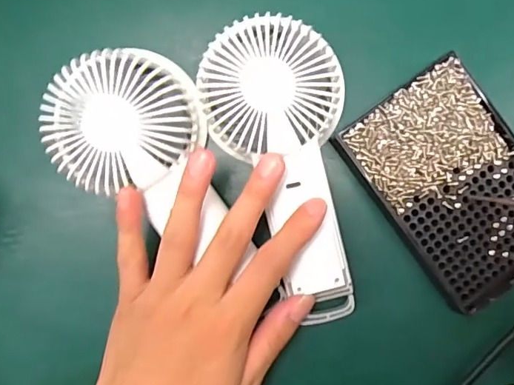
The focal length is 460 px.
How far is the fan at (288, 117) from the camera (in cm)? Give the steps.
Edge pixels: (251, 16), (336, 320)
Actual span: about 18.7 cm
Span in the image = sqrt((336 - 251)^2 + (320 - 16)^2) = 316 px
Distance = focal length * actual span / span in the image = 460 * 18.7 / 316 = 27.2 cm
